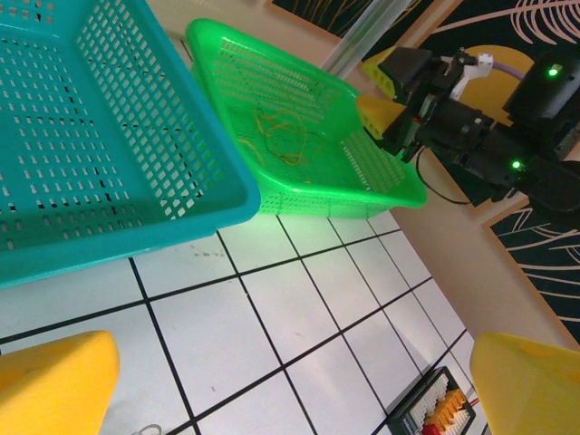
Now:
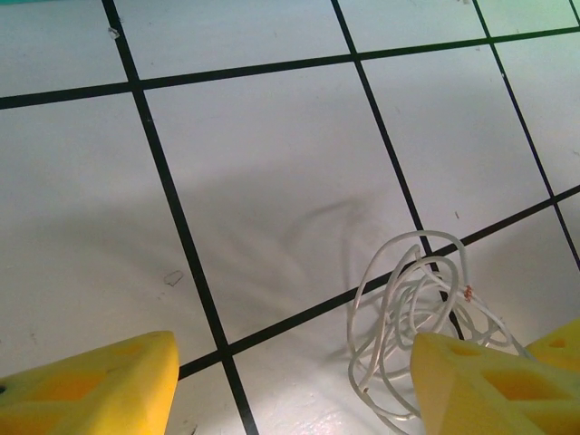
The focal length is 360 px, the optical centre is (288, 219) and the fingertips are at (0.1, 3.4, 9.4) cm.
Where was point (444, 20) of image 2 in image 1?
[207, 268]
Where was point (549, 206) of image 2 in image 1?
[279, 371]
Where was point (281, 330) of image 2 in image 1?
out of view
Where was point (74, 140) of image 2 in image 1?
out of view
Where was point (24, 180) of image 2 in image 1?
out of view
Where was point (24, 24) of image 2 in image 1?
out of view
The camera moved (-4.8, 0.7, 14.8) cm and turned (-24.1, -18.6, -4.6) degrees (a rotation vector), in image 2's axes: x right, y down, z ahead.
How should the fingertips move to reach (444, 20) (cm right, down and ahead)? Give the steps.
Match in image 1: (207, 268)
Lens distortion: small
Corrected for the turn = (207, 268) rotated by (24.1, 18.6, 4.6) degrees = (329, 111)
Disparity in x = 329 - 444 = -115 px
Pixels from centre = 329 - 288 = 41 px
Depth = (focal length * move right - pixels from centre * move ahead) / disparity = (360 * (-4.8) - 41 * 14.8) / (-115) = (-1728 - 606.8) / (-115) = -2334.8 / (-115) = 20.3 cm
Right of the camera ~ 8.9 cm
Down from the camera ~ -11.4 cm
Offset = (right, down, depth) - fingertips = (8.9, -11.4, 20.3) - (0.1, 3.4, 9.4) = (8.8, -14.8, 10.9) cm
Between the fingers? no
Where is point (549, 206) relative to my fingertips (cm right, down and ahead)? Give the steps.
Match in image 1: (279, 371)
Lens distortion: small
Corrected for the turn = (279, 371) rotated by (24.1, 18.6, 4.6) degrees = (391, 217)
Disparity in x = 391 - 549 = -158 px
Pixels from centre = 391 - 288 = 103 px
Depth = (focal length * move right - pixels from centre * move ahead) / disparity = (360 * (-4.8) - 103 * 14.8) / (-158) = (-1728 - 1524.4) / (-158) = -3252.4 / (-158) = 20.6 cm
Right of the camera ~ 15.2 cm
Down from the camera ~ -0.8 cm
Offset = (right, down, depth) - fingertips = (15.2, -0.8, 20.6) - (0.1, 3.4, 9.4) = (15.1, -4.2, 11.2) cm
Between the fingers? no
